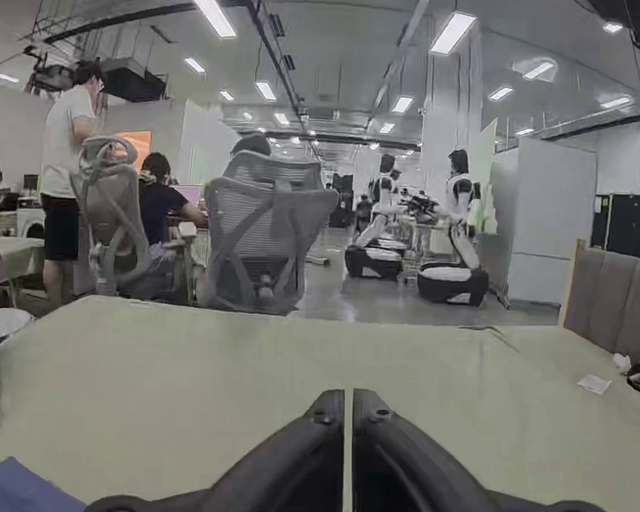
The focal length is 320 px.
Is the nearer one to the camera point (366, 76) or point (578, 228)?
point (578, 228)

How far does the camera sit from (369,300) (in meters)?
3.031

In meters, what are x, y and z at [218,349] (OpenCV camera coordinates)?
(-0.277, 0.252, 0.832)

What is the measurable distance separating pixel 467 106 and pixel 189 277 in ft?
19.229

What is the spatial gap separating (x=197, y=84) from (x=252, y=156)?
23.987ft

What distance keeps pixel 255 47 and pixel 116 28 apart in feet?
10.575

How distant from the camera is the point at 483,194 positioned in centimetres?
342.1

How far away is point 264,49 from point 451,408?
288.18 inches

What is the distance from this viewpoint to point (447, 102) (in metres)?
5.353

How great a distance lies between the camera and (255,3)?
3.564 metres

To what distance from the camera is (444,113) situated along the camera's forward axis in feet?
17.745

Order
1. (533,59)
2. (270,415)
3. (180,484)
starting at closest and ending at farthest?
(180,484) < (270,415) < (533,59)

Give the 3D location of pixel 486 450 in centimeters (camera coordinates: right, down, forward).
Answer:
(29.4, 35.6, 46.5)

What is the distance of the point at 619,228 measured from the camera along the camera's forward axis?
2969mm

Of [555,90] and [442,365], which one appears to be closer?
[442,365]

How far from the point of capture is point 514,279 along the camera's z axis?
2.907m

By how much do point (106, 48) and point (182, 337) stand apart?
7515 mm

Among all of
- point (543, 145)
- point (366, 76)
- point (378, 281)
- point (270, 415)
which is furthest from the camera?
point (366, 76)

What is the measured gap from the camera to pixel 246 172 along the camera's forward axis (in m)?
1.085

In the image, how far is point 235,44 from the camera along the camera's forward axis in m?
5.850

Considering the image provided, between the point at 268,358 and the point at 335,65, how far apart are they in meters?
7.580

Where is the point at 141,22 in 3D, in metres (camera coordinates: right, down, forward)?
(-3.901, -4.908, 5.052)

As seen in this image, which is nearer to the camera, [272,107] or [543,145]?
[543,145]
